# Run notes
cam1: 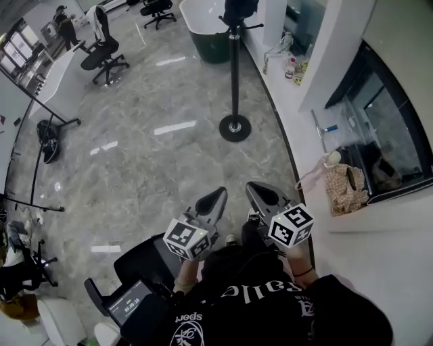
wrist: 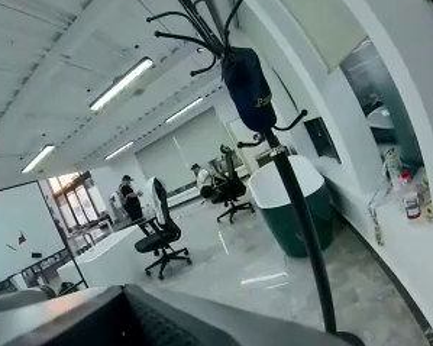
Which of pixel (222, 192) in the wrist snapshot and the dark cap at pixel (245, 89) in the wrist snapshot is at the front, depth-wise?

the dark cap at pixel (245, 89) in the wrist snapshot

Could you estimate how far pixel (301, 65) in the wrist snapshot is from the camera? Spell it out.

one hundred forty-five centimetres

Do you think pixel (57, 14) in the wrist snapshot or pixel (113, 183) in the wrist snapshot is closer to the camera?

pixel (57, 14) in the wrist snapshot

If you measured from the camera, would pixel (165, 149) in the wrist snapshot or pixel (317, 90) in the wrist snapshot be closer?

pixel (317, 90) in the wrist snapshot

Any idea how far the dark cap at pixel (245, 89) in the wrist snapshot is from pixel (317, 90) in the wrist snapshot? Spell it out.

ninety-seven centimetres

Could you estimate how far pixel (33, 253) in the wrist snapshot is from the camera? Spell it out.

one hundred sixty-two centimetres

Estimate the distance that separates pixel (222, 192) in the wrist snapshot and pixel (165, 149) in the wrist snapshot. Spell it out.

one hundred seventy-eight centimetres

